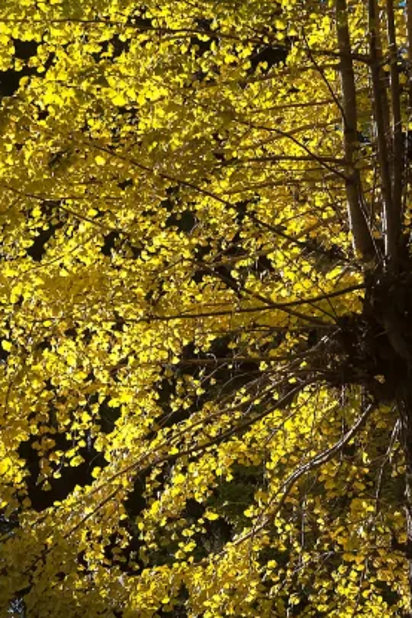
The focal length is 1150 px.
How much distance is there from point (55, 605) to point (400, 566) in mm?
2074

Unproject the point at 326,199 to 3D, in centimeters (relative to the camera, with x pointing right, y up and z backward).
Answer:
(70, 64, -666)

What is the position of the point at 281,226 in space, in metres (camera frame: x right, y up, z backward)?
(0.43, 0.46, -6.44)

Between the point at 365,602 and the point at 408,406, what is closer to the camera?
the point at 408,406

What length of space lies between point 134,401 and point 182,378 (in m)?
0.34

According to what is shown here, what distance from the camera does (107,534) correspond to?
20.1ft

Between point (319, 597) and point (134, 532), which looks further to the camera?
point (134, 532)

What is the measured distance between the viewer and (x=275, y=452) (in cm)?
666

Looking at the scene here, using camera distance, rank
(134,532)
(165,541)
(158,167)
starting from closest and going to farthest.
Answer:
1. (158,167)
2. (165,541)
3. (134,532)

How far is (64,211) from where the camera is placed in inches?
227

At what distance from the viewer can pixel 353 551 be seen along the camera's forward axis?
6373 mm

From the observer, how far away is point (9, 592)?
560 centimetres

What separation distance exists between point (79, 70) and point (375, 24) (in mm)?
1464

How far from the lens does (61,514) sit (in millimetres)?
6034

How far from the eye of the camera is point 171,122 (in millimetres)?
5505

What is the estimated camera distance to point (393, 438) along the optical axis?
634 cm

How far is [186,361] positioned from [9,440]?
99 centimetres

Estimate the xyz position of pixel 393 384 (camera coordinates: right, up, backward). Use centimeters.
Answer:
(95, -38, -587)

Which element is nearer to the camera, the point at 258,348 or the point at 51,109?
the point at 51,109

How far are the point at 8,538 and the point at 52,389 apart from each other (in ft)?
2.70

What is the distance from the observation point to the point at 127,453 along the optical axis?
632 centimetres

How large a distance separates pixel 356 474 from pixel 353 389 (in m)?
0.63

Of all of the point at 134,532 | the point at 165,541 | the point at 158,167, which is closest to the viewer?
the point at 158,167
